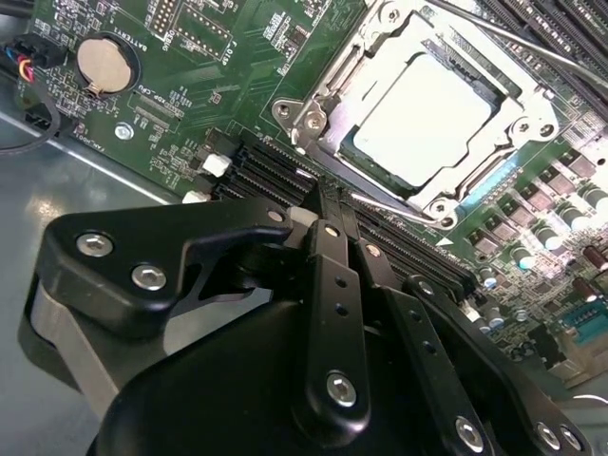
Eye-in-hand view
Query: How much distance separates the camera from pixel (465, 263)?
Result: 19.6 cm
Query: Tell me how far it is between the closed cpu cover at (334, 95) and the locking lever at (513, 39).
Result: 6.7 cm
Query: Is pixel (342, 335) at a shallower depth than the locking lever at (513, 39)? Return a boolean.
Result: true
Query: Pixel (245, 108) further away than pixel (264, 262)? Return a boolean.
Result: true
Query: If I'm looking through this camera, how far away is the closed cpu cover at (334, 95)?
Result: 14.5 cm
